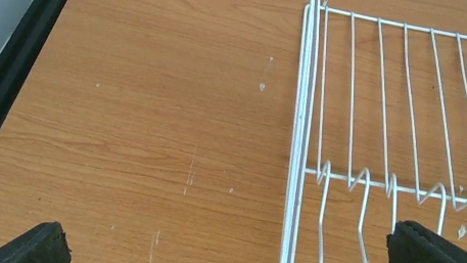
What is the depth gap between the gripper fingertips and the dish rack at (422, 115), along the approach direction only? 28.5 centimetres
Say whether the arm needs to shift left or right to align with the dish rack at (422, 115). right
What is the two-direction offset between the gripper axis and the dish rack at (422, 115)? 19.7 centimetres right / 10.8 centimetres down
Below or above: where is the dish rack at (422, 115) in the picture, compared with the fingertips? above
